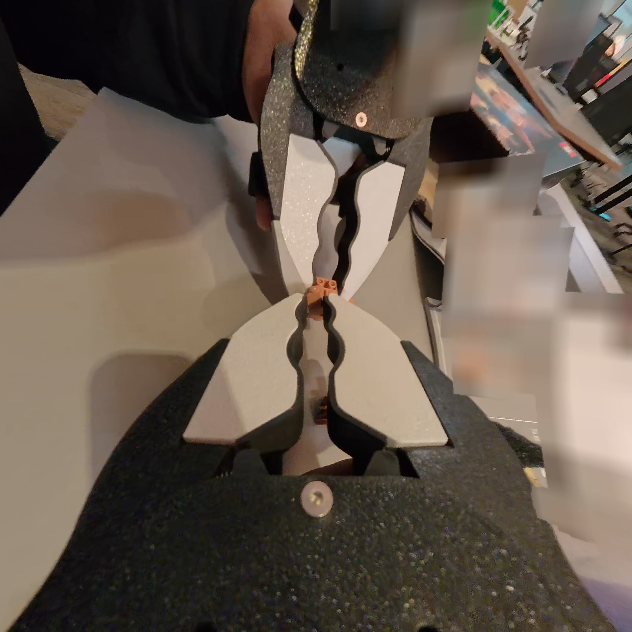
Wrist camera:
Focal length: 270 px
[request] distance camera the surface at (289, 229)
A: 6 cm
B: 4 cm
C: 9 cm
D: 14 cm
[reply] D
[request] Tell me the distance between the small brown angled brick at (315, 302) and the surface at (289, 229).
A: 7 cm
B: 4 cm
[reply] B
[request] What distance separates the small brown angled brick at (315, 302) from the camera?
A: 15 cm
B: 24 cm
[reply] A
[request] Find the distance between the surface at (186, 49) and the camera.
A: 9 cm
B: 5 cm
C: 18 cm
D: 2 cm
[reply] C
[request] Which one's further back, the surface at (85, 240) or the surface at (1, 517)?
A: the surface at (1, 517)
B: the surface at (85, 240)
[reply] B
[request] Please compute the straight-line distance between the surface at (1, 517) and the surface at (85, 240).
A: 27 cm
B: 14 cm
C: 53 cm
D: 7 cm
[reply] B
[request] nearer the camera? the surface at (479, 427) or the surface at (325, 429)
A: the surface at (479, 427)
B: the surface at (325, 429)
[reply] A
